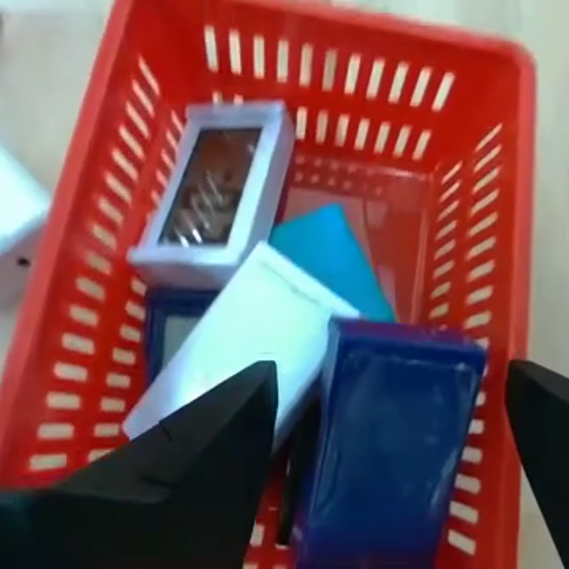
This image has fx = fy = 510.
Query: With y growing downward, would a filter keeping objects whose y is greater than the y of the dark blue block @ 383,427 keep the white block @ 241,331?
[1] no
[2] yes
Result: [1]
Query: Does hugging the right side of the frame give more or less clearance from the red basket @ 503,237 than hugging the left side?
[1] more
[2] less
Result: [2]
